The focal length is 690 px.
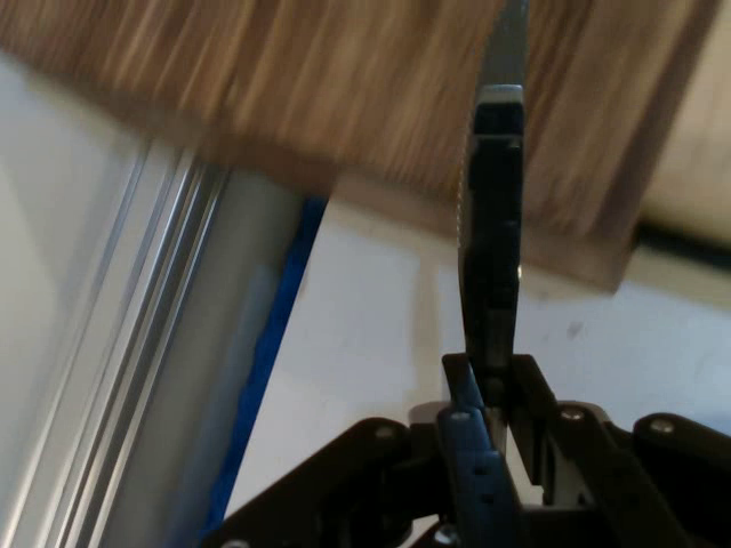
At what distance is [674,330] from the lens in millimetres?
403

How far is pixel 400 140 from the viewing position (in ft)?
1.036

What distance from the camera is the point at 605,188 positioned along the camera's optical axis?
0.956 ft

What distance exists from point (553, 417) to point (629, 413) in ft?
0.974

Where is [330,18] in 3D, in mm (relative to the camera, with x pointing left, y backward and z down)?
(17, -333, -122)

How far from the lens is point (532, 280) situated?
1.424ft

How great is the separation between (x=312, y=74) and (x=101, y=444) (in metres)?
0.371

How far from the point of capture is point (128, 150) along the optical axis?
562 mm

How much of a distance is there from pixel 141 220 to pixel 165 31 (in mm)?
219

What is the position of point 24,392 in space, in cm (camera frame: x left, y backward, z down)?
(27.4, -55.9, 9.6)

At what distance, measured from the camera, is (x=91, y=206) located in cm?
56.6

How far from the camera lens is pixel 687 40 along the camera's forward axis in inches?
11.49

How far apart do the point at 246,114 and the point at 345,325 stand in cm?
17.7

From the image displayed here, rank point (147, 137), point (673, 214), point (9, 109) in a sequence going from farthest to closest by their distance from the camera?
point (9, 109), point (147, 137), point (673, 214)

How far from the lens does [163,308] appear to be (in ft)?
1.845

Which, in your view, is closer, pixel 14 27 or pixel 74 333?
pixel 14 27

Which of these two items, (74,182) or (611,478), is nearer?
(611,478)

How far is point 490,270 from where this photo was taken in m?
0.160

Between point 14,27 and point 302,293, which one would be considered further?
point 302,293

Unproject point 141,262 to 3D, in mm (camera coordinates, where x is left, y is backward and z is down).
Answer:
(179, -551, -9)

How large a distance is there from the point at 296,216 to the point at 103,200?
0.584 feet

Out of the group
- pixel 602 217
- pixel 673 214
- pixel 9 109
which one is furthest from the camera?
pixel 9 109

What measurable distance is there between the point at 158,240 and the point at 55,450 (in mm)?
184
